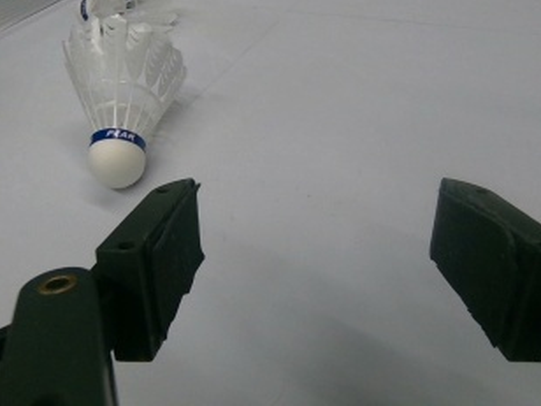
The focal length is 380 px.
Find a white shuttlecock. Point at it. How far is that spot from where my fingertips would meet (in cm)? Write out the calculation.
Where the fingertips would meet: at (315, 217), depth ≈ 11.2 cm
White shuttlecock: at (123, 60), depth ≈ 18.4 cm
Forward = object depth - fingertip depth = 18.4 - 11.2 = 7.2 cm
Right of the fingertips ≈ -8.7 cm
Down from the fingertips ≈ -7.2 cm
Straight-line distance = √(forward² + right² + down²) = √(7.2² + (-8.7)² + (-7.2)²) = 13.4 cm
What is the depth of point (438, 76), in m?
0.221
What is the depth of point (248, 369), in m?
0.122
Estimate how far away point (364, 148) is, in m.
0.186
